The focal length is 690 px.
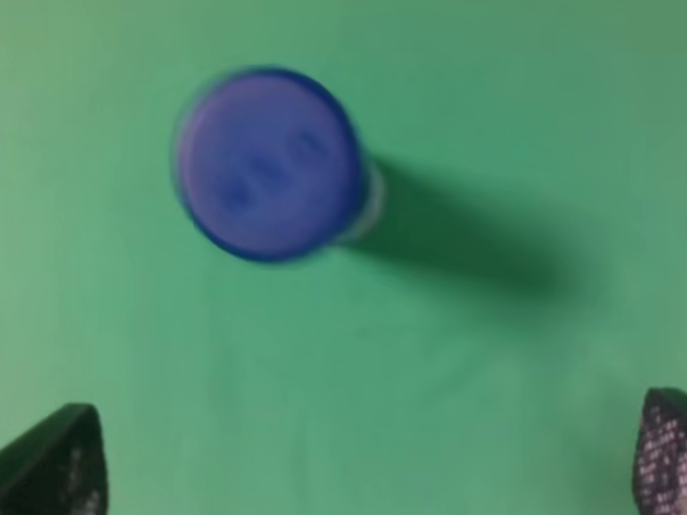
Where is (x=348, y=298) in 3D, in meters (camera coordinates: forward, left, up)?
(0.357, -0.003, -0.021)

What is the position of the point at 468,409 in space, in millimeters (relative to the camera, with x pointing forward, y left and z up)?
(352, -63, -77)

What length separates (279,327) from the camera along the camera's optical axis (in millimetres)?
361

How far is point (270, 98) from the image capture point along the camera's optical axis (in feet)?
0.58

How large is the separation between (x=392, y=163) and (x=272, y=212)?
186mm

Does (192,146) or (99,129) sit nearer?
(192,146)

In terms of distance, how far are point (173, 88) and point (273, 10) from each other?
2.59 inches

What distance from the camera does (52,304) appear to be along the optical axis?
1.221 ft

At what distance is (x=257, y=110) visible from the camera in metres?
0.18

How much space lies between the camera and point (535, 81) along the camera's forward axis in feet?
1.14

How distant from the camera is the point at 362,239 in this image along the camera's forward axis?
0.36m

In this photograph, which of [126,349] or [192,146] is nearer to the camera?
[192,146]

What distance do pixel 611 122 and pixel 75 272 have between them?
0.935 ft

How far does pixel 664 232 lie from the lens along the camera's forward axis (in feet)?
1.12

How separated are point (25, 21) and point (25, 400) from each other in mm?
203

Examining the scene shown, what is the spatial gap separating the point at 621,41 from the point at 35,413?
357mm

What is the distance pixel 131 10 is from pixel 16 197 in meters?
0.12

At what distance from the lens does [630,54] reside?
34.2cm

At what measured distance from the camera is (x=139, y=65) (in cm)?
36.6

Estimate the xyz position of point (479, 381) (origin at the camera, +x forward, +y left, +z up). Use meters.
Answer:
(0.351, -0.069, -0.063)
